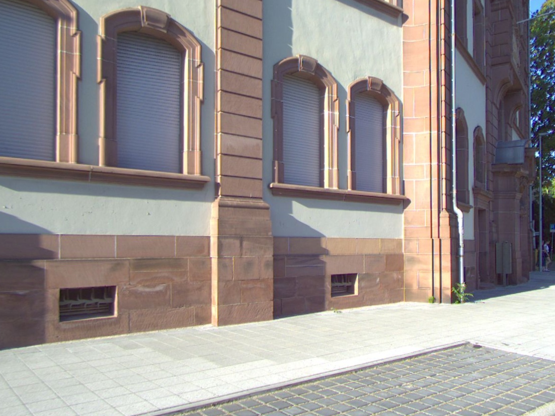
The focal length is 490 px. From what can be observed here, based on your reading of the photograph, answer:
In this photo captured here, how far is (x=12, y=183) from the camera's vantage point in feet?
22.2

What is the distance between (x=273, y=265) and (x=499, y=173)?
11.5m

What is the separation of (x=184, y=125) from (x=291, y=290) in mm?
3552

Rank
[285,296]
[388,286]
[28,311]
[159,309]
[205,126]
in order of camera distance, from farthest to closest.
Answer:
[388,286] → [285,296] → [205,126] → [159,309] → [28,311]

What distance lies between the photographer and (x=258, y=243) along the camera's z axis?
8.82m

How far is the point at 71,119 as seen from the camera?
724 cm

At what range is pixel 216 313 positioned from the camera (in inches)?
326

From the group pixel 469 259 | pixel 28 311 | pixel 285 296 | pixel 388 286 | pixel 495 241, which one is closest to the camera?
pixel 28 311

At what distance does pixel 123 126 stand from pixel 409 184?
678 centimetres

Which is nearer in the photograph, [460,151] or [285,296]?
[285,296]

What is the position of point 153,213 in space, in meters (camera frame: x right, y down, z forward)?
(-1.99, 0.10, 7.94)

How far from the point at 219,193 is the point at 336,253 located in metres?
3.01

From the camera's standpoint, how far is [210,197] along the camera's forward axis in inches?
339

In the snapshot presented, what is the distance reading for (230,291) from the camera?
8410mm

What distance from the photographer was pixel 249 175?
898 centimetres

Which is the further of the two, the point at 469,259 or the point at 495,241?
the point at 495,241

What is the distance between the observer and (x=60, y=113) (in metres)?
7.21

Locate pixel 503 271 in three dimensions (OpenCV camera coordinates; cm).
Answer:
(790, 214, 1704)

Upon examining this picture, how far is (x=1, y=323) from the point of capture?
648 centimetres

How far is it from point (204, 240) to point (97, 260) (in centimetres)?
184

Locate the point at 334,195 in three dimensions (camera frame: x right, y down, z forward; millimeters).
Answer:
(1205, -253, 10355)

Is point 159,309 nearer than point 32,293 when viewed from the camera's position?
No

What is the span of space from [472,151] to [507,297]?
4488mm
